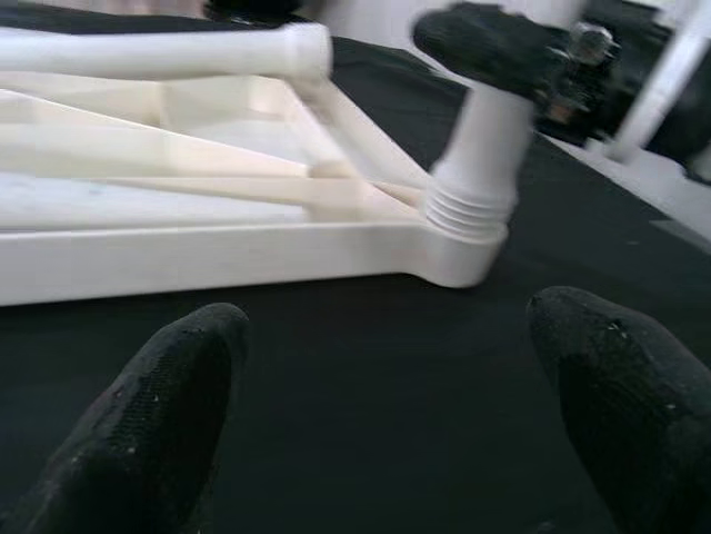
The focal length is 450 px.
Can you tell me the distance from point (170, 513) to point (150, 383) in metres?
0.02

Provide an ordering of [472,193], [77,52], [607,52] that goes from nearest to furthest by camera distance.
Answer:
1. [607,52]
2. [472,193]
3. [77,52]

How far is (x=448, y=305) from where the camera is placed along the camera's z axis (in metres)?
0.26

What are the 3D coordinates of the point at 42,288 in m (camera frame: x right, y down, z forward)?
(-0.136, 0.009, 0.192)

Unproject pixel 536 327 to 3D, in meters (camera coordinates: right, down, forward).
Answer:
(0.039, 0.013, 0.098)

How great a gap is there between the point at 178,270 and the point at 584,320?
182 mm

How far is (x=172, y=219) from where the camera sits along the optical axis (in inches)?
8.56

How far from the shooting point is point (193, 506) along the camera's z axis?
7.0cm

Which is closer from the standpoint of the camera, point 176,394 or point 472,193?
point 176,394

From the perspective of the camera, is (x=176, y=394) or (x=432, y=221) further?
(x=432, y=221)

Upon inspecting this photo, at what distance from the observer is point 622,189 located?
495 millimetres

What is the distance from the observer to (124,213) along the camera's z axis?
21.2 centimetres

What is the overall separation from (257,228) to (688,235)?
422 millimetres

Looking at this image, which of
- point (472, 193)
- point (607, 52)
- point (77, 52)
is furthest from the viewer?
point (77, 52)

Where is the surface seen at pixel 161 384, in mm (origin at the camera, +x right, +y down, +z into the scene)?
(-29, 17, 66)

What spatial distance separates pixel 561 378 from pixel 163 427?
7.0 centimetres

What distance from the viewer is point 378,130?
0.39 metres

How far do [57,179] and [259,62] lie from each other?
25.2cm

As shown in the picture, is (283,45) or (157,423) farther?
(283,45)

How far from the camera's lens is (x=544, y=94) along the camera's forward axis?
0.617 ft

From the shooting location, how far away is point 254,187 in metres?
0.25

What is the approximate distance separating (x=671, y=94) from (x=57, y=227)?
26.4 cm

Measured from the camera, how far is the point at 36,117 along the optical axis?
0.27m
